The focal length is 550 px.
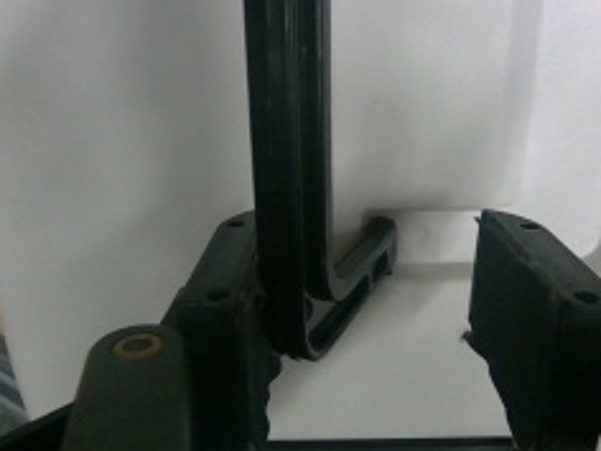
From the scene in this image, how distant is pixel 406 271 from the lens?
0.129 metres

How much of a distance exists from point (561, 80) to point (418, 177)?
1.40 inches

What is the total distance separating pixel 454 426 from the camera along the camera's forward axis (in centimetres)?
14.1

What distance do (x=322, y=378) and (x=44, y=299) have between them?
0.070 meters

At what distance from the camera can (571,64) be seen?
112 millimetres

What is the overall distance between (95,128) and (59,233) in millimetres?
26

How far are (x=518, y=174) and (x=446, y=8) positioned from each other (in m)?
0.039

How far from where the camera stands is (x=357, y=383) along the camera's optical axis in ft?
0.453

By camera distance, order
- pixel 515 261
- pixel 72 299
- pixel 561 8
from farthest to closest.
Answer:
pixel 72 299 → pixel 561 8 → pixel 515 261

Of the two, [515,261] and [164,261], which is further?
[164,261]

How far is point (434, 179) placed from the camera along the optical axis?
122 mm

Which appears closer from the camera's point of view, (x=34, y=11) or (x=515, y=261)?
(x=515, y=261)

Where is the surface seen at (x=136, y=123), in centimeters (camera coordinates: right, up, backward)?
(-3.5, 2.2, -11.9)

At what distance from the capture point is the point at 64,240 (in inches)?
5.04

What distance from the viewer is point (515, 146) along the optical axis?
4.67 inches

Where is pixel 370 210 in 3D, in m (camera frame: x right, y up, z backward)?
(0.016, 0.003, -0.125)

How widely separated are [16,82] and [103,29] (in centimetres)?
2.2

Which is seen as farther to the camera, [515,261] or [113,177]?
[113,177]

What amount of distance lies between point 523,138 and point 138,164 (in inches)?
3.30

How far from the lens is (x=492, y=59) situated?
4.48 inches

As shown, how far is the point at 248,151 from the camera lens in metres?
0.121

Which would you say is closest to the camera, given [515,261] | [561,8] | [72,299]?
[515,261]

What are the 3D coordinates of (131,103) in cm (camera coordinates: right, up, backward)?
(-3.5, 2.6, -11.8)
